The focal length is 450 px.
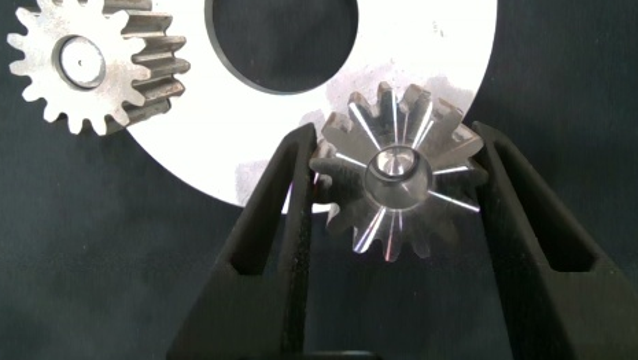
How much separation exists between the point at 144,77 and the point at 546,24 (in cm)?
12.6

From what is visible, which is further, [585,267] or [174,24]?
[174,24]

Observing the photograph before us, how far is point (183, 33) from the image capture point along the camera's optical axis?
0.150 metres

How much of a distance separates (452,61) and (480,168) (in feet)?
0.178

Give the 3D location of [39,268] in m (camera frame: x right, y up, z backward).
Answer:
(-0.120, -0.038, -0.201)

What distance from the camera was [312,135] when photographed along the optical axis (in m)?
0.117

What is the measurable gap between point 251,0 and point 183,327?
115mm

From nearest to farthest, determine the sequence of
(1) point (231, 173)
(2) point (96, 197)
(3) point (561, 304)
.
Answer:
(3) point (561, 304), (1) point (231, 173), (2) point (96, 197)

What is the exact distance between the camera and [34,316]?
21.0cm

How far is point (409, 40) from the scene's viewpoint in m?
0.140

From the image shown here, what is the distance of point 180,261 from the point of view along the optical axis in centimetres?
19.0

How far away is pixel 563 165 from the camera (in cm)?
15.2

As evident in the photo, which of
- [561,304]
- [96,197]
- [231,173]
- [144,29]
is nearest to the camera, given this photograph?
[561,304]

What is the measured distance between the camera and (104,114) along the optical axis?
133mm

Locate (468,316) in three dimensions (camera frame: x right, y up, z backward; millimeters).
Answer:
(60, -55, -178)

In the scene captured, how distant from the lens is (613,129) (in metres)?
0.146

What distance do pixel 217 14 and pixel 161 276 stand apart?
4.32 inches

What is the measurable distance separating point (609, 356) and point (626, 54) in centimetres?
11.8

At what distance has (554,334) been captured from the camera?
69 millimetres

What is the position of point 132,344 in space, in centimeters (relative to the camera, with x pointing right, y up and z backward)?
(-8.2, -7.3, -20.7)

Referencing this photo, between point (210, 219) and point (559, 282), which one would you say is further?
point (210, 219)

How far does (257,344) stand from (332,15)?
0.114 metres

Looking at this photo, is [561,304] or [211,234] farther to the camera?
[211,234]
